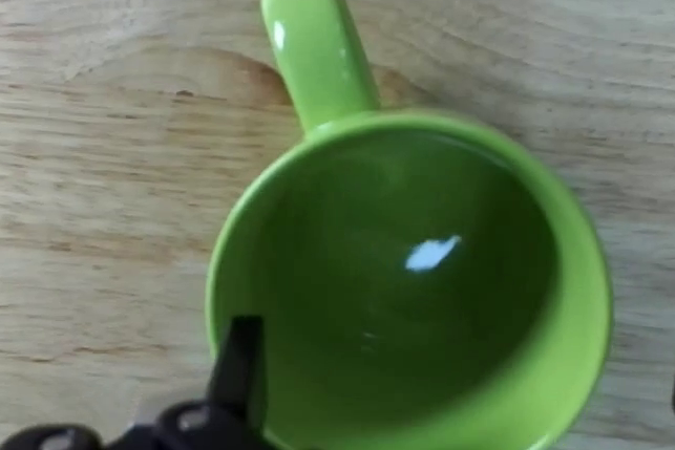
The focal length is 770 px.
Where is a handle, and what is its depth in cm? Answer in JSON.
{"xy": [307, 13], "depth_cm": 17.5}
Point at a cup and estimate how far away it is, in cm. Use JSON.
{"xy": [408, 252], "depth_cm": 24.5}
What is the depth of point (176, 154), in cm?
25.3
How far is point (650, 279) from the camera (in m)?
0.251
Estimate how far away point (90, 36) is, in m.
0.245
